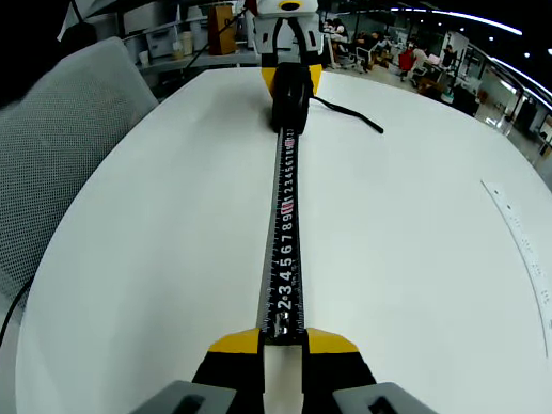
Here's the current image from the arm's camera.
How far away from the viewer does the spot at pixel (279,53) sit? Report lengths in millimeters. about 965 millimeters
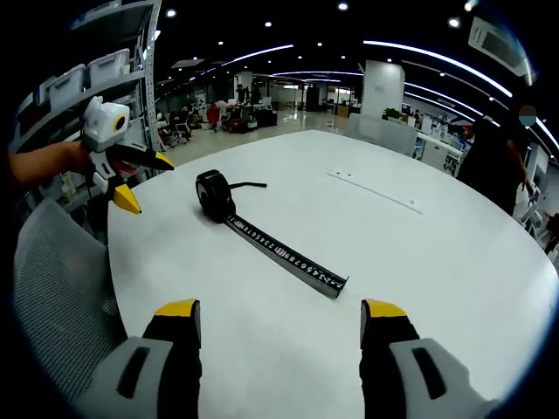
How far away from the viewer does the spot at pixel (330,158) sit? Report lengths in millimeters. about 661 millimeters
